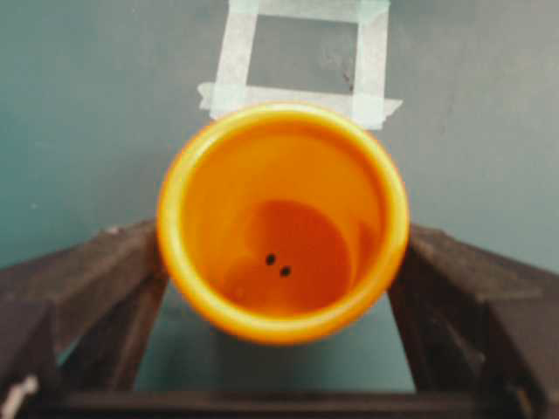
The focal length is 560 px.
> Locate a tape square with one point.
(302,60)
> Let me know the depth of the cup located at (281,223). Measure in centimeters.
15.9
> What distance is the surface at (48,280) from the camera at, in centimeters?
9.2
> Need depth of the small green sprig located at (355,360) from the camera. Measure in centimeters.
small green sprig not found
